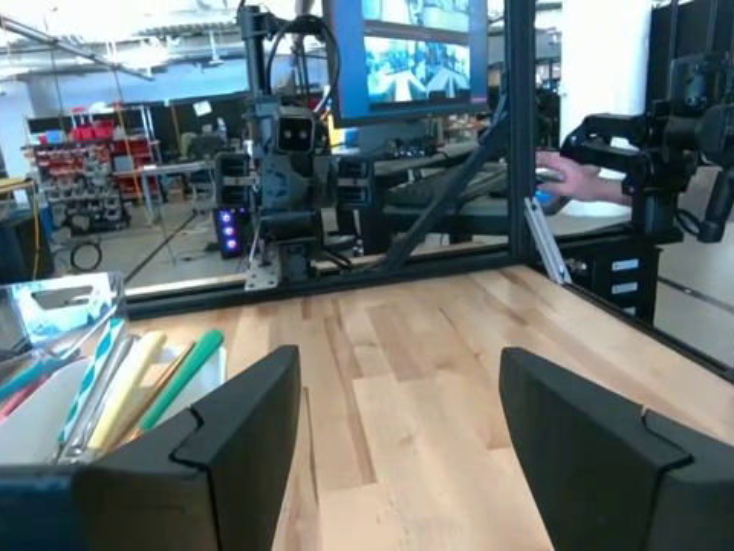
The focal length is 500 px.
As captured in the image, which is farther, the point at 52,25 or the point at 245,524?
the point at 52,25

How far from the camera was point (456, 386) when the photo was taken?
39.7 centimetres

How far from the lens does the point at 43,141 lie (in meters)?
3.726

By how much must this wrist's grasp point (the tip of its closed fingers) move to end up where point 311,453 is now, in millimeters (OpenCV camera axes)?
(-46, 102, 228)

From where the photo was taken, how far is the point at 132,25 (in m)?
3.683

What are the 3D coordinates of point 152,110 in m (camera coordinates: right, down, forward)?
(-1.671, -1.279, 3.807)

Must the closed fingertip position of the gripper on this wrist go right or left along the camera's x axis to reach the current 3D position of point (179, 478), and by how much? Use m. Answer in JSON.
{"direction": "left", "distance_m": 0.028}

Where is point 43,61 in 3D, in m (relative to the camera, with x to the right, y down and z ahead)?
(-2.472, -1.631, 3.706)

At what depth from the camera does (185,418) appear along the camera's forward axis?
0.071m

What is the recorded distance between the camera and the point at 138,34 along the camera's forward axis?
3705 mm

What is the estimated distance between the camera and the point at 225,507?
0.209 feet

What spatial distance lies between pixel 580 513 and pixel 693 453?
21 mm

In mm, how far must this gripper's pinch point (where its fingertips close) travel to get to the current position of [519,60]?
700

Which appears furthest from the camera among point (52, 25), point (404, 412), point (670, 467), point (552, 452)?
point (52, 25)

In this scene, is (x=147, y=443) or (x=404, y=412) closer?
(x=147, y=443)

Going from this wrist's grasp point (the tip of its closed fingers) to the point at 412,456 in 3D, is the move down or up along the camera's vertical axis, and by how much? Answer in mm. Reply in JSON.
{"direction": "down", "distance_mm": 100}

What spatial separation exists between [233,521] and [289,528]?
243 mm

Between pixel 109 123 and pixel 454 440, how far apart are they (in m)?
4.244

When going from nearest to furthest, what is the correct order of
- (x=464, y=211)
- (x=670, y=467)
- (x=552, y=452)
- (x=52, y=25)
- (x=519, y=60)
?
(x=670, y=467), (x=552, y=452), (x=519, y=60), (x=464, y=211), (x=52, y=25)

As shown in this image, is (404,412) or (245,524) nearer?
(245,524)

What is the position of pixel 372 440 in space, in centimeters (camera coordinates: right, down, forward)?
(0.4, 11.4, 34.3)

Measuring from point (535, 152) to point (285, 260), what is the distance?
406 millimetres

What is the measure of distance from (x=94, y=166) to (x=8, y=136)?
71.5 cm

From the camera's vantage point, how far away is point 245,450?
0.070m

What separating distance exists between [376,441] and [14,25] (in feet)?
15.021

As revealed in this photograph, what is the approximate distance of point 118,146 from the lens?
12.645 feet

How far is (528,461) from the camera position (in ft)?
0.303
